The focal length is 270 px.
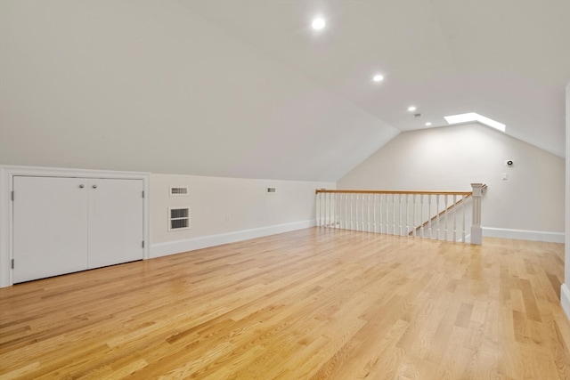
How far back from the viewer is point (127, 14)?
84.1 inches

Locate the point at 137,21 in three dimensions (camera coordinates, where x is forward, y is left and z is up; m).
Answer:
(2.21, 1.19, 1.36)

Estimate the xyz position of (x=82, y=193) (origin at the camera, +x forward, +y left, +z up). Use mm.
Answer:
(3215, 2386, -42)

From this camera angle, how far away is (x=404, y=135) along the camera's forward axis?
23.0 feet

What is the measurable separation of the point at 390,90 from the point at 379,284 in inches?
111

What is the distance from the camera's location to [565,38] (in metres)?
1.76

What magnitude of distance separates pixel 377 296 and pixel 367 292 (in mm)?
122

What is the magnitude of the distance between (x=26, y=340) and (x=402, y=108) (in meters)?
5.54

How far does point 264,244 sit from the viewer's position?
473 cm

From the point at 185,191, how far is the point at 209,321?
258cm

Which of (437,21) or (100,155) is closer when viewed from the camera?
(437,21)

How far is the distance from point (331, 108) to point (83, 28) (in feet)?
11.1

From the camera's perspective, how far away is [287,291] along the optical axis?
262 centimetres

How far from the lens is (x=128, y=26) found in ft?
7.23

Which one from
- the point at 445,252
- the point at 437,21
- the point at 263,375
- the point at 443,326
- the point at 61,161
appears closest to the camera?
the point at 263,375

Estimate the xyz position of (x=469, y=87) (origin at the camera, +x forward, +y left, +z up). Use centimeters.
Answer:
(375, -254, 141)

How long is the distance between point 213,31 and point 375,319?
285 cm

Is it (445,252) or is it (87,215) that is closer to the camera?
(87,215)

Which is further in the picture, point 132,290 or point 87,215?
point 87,215

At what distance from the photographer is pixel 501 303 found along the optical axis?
237 centimetres

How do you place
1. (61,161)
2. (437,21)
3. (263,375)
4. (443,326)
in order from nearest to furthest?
(263,375)
(443,326)
(437,21)
(61,161)

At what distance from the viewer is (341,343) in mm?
1754

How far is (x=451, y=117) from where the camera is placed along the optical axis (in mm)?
5645
